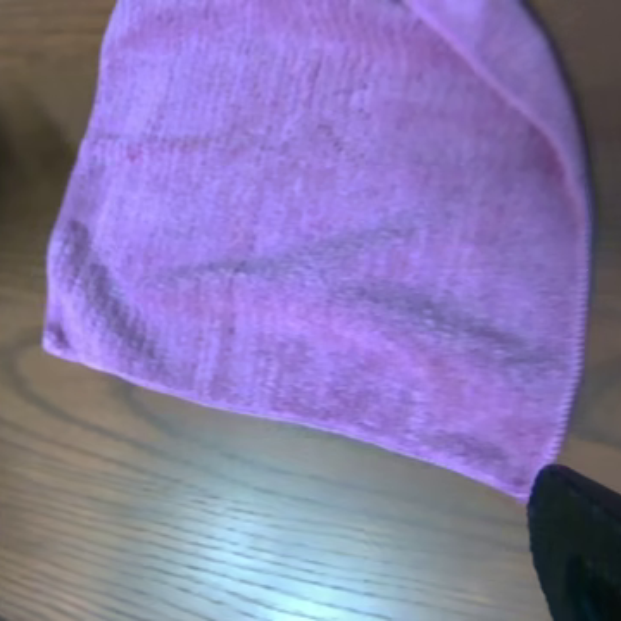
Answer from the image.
Straight-line distance, gripper fingertips to the cloth @ <316, 259> (millimetres)? A rough figure will do. Tell me briefly.
214 millimeters, roughly.
